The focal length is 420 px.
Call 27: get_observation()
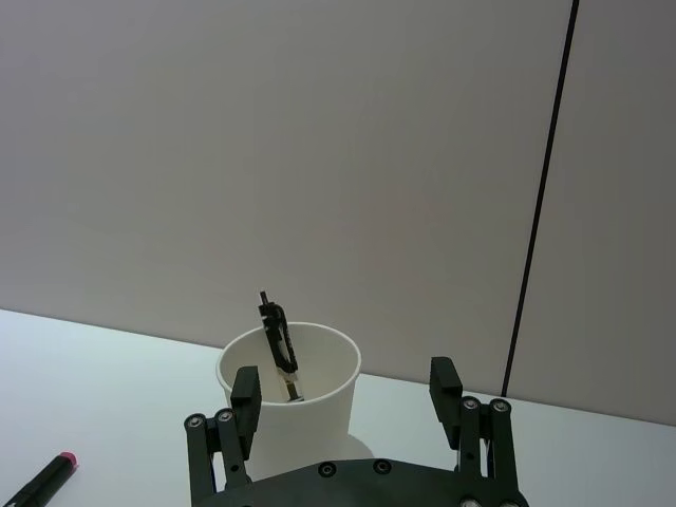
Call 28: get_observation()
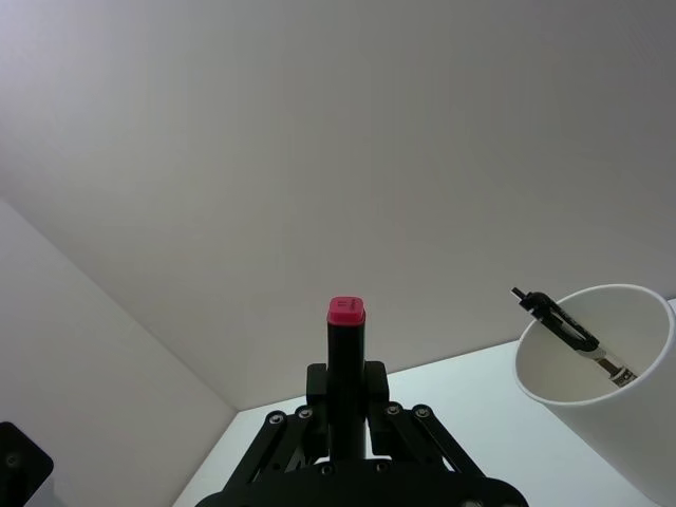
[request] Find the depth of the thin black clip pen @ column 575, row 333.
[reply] Its depth is about 26.6 centimeters.
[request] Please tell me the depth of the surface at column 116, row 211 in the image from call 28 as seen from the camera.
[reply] Approximately 66.0 centimeters.
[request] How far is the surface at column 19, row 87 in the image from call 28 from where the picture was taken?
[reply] Somewhere near 57.5 centimeters.
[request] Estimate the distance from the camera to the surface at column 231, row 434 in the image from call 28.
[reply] Around 84.6 centimeters.
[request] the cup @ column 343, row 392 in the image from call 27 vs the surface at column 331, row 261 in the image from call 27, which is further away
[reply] the surface at column 331, row 261 in the image from call 27
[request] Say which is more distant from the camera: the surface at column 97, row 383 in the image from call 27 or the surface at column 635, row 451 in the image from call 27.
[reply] The surface at column 97, row 383 in the image from call 27 is more distant.
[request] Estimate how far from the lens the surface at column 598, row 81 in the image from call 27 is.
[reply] Somewhere near 30.0 centimeters.
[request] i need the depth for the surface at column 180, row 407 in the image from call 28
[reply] Estimated at 86.6 centimeters.
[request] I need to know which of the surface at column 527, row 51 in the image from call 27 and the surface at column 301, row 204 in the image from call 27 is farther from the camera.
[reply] The surface at column 301, row 204 in the image from call 27.
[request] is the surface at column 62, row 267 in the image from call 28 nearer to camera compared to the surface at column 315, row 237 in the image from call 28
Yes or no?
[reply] No.
